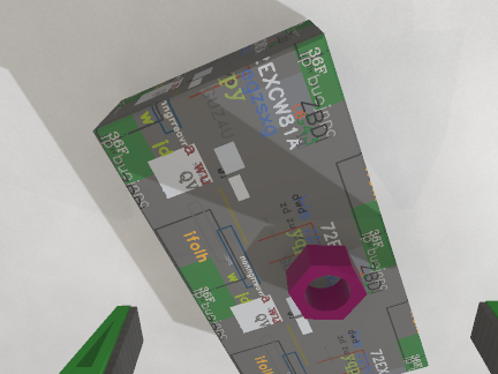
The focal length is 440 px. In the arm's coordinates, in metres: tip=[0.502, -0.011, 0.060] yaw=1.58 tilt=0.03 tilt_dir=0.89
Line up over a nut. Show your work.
Nut: at (329, 297)
Spot straight below the gripper: (303, 306)
Error right in the picture ≈ 0.008 m
Error up in the picture ≈ -0.002 m
Picture right, in the arm's axes = (cos(yaw), sin(yaw)) = (cos(1.58), sin(1.58)) = (-0.009, 1.000)
Picture up, in the arm's axes = (-sin(yaw), cos(yaw)) = (-1.000, -0.009)
Move = error right × picture right + error up × picture up = 0.008 × (-0.009, 1.000) + (-0.002) × (-1.000, -0.009) = (0.002, 0.008) m
Goal = tip + move = (0.502, -0.011) + (0.002, 0.008) = (0.504, -0.003) m
Length of the move = √(0.002² + 0.008²) = 0.008 m
Lined up already (within 0.02 m)? 0.008 < 0.02, so yes
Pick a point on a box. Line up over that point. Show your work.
Box: at (256, 202)
Spot straight below the gripper: (303, 306)
Error right in the picture ≈ -0.013 m
Error up in the picture ≈ 0.028 m
Picture right, in the arm's axes = (cos(yaw), sin(yaw)) = (cos(1.58), sin(1.58)) = (-0.009, 1.000)
Picture up, in the arm's axes = (-sin(yaw), cos(yaw)) = (-1.000, -0.009)
Move = error right × picture right + error up × picture up = -0.013 × (-0.009, 1.000) + 0.028 × (-1.000, -0.009) = (-0.028, -0.013) m
Goal = tip + move = (0.502, -0.011) + (-0.028, -0.013) = (0.474, -0.024) m
Length of the move = √((-0.028)² + (-0.013)²) = 0.031 m
Lined up already (within 0.02 m)? 0.031 ≥ 0.02, so no
